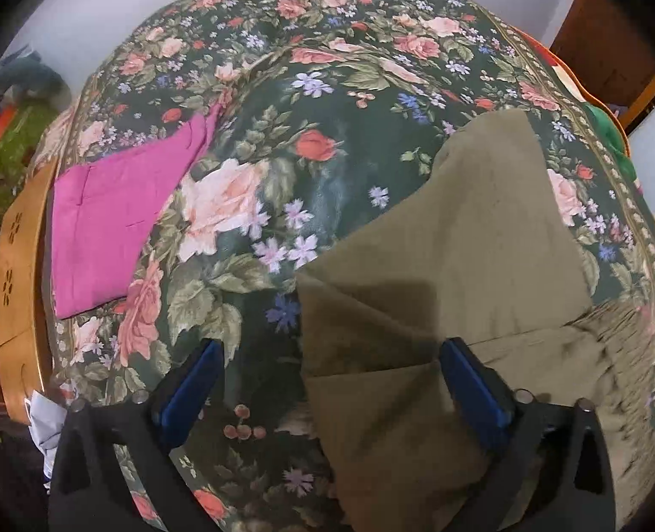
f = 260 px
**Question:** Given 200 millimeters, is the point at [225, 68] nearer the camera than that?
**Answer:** no

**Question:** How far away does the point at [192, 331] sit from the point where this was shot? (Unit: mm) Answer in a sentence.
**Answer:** In camera coordinates, the point at [192, 331] has a depth of 104 millimeters.

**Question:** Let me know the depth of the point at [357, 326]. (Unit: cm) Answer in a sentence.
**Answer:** Looking through the camera, the point at [357, 326] is about 10.5 centimeters away.

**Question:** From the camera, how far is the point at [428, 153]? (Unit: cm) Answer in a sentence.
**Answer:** The estimated depth of the point at [428, 153] from the camera is 12.7 centimeters.

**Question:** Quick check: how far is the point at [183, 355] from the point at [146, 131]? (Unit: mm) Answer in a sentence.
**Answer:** The distance from the point at [183, 355] to the point at [146, 131] is 287 millimeters.

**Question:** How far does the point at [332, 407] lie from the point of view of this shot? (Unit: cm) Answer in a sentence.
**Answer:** From the viewpoint of this photo, the point at [332, 407] is 9.7 centimeters away.

